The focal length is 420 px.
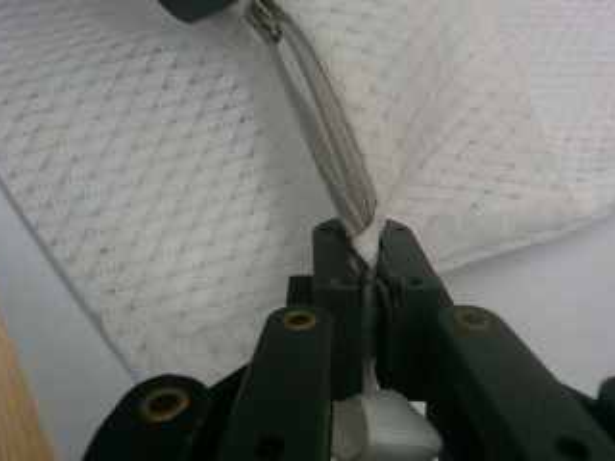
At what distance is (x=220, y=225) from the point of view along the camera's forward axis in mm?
114

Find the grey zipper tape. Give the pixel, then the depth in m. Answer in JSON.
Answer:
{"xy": [329, 125], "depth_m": 0.096}

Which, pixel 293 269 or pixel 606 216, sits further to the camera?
pixel 606 216

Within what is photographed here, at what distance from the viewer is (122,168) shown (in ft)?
0.458

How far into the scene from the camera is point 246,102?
137 millimetres

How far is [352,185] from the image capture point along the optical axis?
3.65 inches

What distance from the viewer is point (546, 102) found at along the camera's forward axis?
161mm

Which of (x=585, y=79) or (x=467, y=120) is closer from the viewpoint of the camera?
(x=467, y=120)

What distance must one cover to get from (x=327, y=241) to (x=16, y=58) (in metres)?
0.140

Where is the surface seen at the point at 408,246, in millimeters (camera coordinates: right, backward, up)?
(21, -86, -3)

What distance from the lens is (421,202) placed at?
12.5 cm

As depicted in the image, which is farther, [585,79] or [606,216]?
[585,79]

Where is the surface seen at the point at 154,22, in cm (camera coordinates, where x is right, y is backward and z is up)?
(-5.8, -15.9, 7.9)

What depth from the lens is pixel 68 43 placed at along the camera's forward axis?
156mm

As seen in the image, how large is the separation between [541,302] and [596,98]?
94 millimetres

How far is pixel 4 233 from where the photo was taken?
130 mm

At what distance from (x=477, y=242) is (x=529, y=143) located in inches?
1.96

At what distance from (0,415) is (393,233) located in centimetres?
11.5
